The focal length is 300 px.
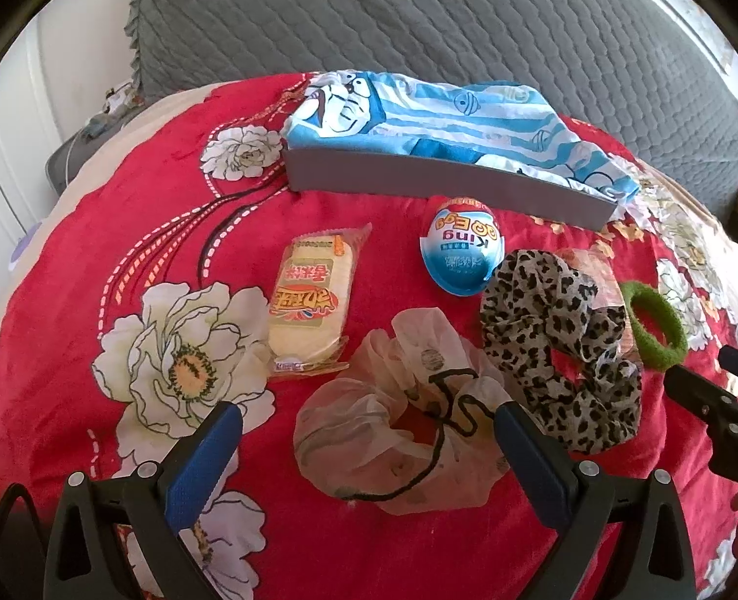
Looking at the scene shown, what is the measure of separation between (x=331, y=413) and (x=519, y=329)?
94 mm

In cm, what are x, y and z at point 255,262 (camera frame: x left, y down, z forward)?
(7.5, -2.5, 18.9)

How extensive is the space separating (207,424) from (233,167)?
25.0 cm

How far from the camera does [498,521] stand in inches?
3.84

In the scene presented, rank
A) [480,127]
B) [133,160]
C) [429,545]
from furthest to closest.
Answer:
[480,127], [133,160], [429,545]

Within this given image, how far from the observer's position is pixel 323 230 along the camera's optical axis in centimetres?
20.4

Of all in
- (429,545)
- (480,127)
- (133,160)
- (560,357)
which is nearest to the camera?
(429,545)

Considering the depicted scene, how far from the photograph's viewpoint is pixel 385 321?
0.164 meters

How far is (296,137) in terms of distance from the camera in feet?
0.630

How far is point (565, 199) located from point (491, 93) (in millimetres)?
221

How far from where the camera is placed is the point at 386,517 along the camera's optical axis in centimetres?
10.3

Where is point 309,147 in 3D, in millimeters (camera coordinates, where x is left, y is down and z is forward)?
(43, -111, 197)

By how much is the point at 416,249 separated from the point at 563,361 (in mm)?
116

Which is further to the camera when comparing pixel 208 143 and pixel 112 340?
pixel 208 143

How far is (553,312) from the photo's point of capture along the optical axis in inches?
4.53

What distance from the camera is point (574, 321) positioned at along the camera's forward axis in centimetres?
10.7

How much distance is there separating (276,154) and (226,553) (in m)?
0.312

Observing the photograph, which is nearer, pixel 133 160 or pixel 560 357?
pixel 560 357

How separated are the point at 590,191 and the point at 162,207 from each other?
0.362 m

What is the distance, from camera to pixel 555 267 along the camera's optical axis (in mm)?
117

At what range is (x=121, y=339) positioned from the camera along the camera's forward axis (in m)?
0.133

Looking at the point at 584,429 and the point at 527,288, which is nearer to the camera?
the point at 584,429

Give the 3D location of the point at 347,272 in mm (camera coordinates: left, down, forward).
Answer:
(11, -14, 155)
